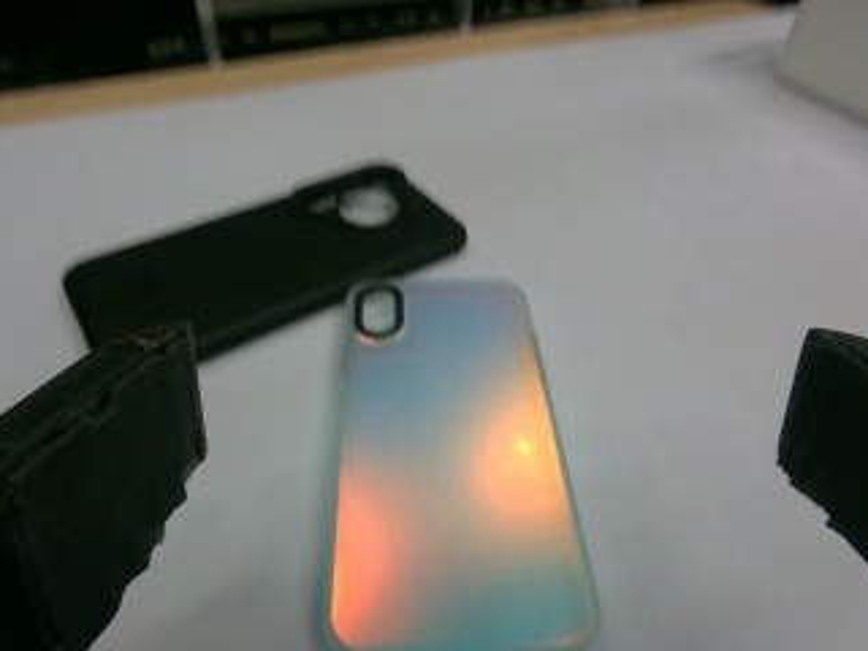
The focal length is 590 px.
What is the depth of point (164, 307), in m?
0.225
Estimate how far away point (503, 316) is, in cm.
24.5
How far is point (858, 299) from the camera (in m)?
0.268
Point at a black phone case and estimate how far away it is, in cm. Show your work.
Location: (250, 269)
Opposite edges: (85, 330), (439, 209)
Apparent size = sqrt((439 - 85)^2 + (330 - 209)^2) = 374 px
True size: about 15.7 cm
Depth = focal length * true size / apparent size = 590 * 15.7 / 374 = 24.8 cm
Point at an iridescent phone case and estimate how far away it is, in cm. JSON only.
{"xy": [459, 568], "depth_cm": 17.0}
